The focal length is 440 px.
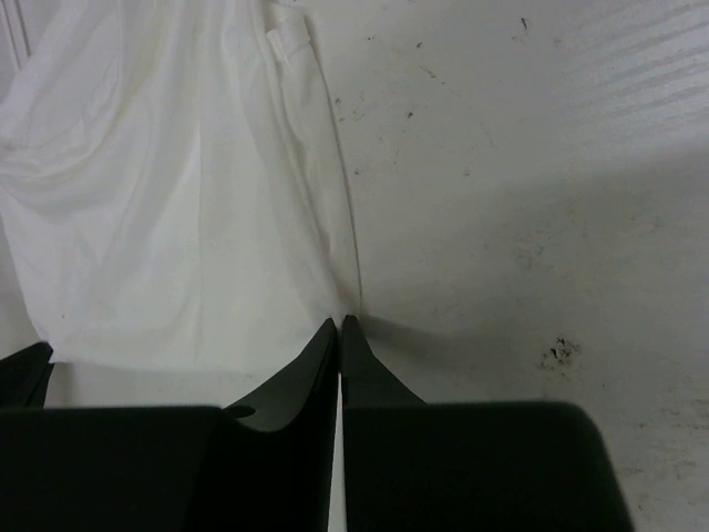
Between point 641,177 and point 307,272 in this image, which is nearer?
point 641,177

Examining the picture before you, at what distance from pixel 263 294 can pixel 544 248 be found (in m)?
0.107

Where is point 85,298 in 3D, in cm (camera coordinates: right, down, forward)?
(-17.7, 1.9, 28.2)

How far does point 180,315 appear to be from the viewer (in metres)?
0.215

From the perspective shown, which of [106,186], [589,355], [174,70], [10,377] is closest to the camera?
[589,355]

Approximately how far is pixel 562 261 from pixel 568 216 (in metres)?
0.011

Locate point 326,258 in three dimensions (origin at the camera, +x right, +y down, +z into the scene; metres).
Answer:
(-0.010, -0.004, 0.149)

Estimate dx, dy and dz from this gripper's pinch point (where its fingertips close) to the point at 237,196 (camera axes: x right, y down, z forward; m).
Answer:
(-0.041, -0.048, 0.020)

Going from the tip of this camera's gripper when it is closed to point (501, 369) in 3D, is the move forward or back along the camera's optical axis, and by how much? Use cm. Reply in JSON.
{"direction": "back", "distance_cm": 2.8}

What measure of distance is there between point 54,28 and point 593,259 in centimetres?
29.1

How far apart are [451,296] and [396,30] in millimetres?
76

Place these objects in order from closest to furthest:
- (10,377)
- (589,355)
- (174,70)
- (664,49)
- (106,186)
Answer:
1. (664,49)
2. (589,355)
3. (174,70)
4. (106,186)
5. (10,377)

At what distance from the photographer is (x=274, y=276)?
167mm

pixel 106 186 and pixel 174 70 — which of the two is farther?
pixel 106 186

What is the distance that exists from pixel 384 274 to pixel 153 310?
5.89 inches

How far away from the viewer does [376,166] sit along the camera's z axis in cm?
13.3

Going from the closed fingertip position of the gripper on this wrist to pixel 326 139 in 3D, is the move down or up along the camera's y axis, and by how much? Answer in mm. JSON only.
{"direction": "up", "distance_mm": 61}

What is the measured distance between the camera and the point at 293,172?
5.86 inches

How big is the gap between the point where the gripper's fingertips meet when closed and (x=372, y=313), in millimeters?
12

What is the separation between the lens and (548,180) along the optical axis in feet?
0.341

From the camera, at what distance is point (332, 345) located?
0.120 meters

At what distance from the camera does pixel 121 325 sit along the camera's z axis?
25.9cm

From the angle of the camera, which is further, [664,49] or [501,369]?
[501,369]

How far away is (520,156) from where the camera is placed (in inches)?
4.21

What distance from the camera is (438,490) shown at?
30 mm

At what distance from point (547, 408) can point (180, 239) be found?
0.194 meters

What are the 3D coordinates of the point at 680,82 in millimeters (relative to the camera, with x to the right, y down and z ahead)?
(64, -37, 85)
